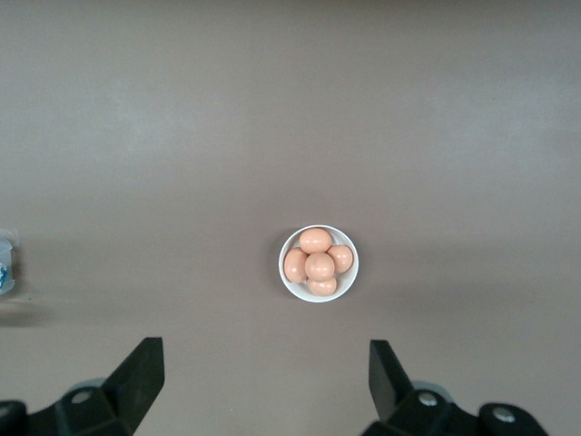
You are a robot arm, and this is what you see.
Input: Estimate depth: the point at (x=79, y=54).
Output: In camera coordinates, the point at (x=79, y=54) has a depth of 0.528 m.
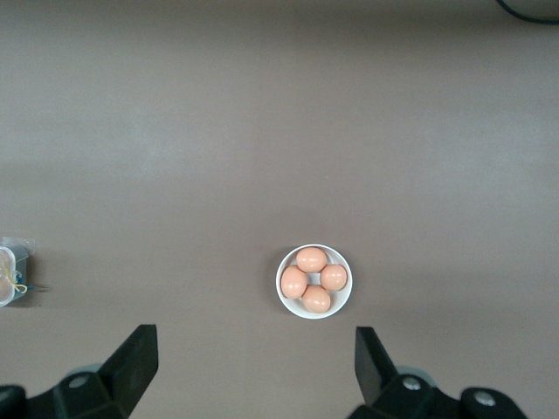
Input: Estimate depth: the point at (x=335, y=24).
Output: In camera coordinates, the point at (x=335, y=24) has a depth of 0.549 m.
